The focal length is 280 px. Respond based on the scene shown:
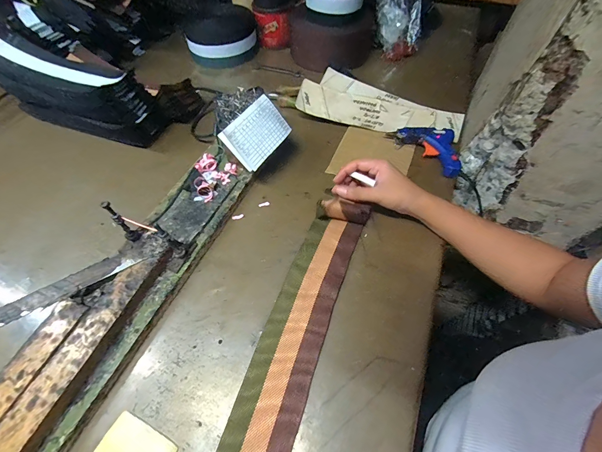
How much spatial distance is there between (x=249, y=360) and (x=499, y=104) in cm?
47.7

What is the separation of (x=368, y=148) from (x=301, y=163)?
133 mm

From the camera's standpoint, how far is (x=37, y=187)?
514 millimetres

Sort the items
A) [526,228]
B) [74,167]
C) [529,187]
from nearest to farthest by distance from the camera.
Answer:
[529,187], [526,228], [74,167]

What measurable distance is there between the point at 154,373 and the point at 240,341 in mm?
104

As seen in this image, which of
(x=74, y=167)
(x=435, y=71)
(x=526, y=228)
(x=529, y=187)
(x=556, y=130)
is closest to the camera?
(x=556, y=130)

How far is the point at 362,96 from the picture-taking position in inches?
22.82

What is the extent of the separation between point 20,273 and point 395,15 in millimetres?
864

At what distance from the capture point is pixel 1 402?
0.281 m

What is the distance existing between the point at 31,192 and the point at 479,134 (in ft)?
2.543

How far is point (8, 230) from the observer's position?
18.03 inches

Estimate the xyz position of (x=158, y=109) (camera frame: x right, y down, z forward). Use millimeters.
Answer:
(-262, -214, 519)

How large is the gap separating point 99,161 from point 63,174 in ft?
0.224

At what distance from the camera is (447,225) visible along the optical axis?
1.288 ft

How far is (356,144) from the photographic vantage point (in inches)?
21.26

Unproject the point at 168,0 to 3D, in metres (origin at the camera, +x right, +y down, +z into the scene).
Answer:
(-0.355, -0.604, 0.755)

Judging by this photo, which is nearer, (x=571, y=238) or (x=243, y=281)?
(x=243, y=281)

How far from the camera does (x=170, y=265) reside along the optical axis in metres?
0.385

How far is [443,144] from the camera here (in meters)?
0.496

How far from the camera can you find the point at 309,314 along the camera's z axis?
368 mm

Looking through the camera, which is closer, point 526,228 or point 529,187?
point 529,187

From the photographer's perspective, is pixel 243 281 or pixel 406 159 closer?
pixel 243 281

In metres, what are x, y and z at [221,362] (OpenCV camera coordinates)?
(-0.096, 0.164, 0.339)
